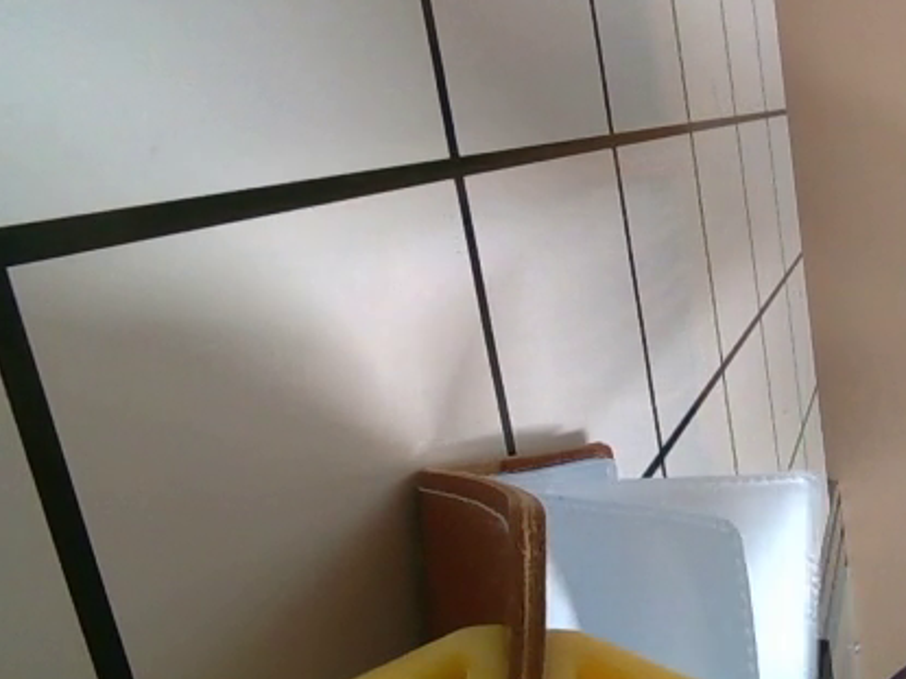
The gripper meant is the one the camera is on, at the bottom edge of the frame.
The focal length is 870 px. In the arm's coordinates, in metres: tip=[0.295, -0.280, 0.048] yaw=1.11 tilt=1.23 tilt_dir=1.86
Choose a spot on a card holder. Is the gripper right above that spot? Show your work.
Card holder: at (479, 551)
Where the gripper would land: (243, 655)
Offset right in the image ≈ 0.026 m
Offset up in the image ≈ 0.014 m
Image right, in the arm's axes = (cos(yaw), sin(yaw)) = (cos(1.11), sin(1.11)) = (0.445, 0.896)
Image up, in the arm's axes = (-sin(yaw), cos(yaw)) = (-0.896, 0.445)
Move = offset right × image right + offset up × image up = 0.026 × (0.445, 0.896) + 0.014 × (-0.896, 0.445) = (-0.001, 0.030) m
Goal = tip + move = (0.295, -0.280) + (-0.001, 0.030) = (0.294, -0.250) m
Length of the move = √((-0.001)² + 0.030²) = 0.030 m
Lined up (within 0.02 m)? 0.030 ≥ 0.02, so no
